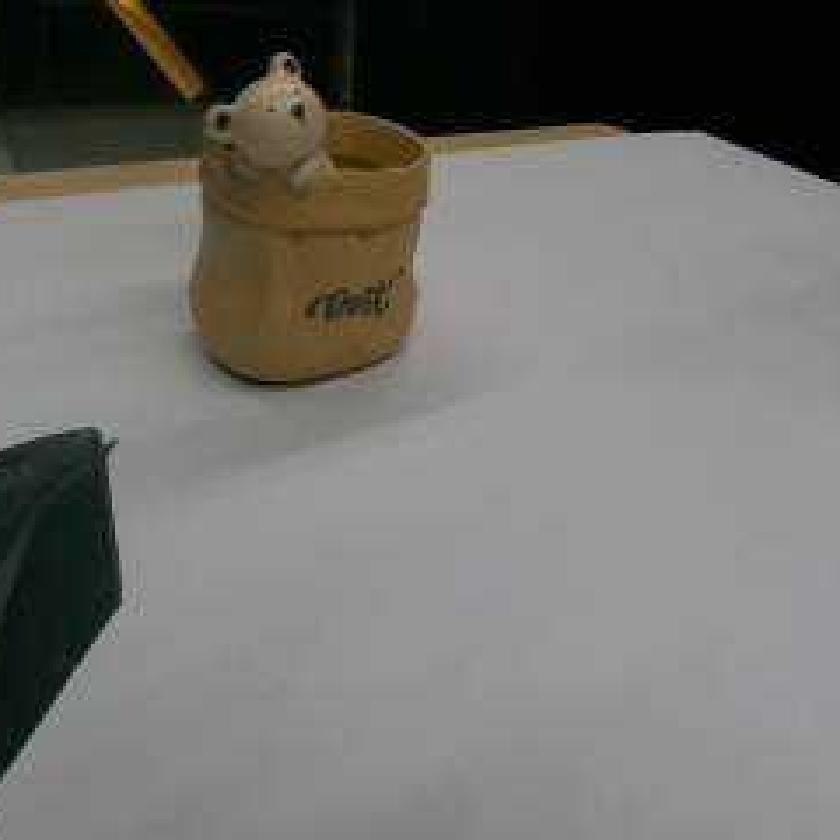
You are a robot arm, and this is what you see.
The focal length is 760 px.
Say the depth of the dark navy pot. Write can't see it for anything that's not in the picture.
can't see it
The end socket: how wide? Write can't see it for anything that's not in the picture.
can't see it
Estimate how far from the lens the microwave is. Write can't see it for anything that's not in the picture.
can't see it
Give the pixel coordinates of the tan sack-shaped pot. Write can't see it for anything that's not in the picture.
x=309, y=246
